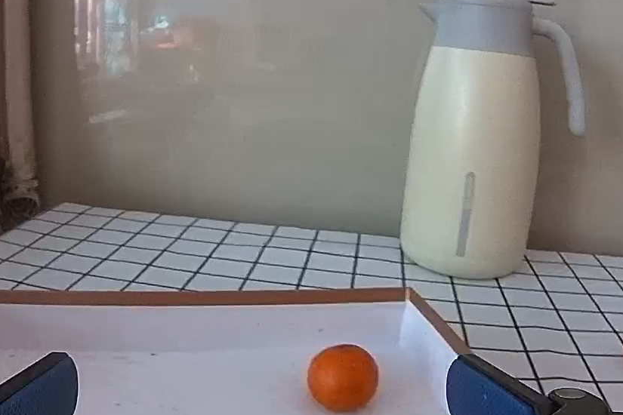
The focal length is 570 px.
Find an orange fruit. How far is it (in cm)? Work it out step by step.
Position in the image: (341, 377)
Edges: (307, 378), (377, 378)
Size in the image = 377 - 307 = 70 px
Real size ≈ 4.1 cm
Depth = focal length · real size / size in the image = 570 · 4.1 / 70 = 33.4 cm
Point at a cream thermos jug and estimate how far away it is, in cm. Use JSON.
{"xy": [476, 132], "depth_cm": 48.6}
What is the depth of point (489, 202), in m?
0.495
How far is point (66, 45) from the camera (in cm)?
69.6
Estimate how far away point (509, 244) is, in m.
0.515
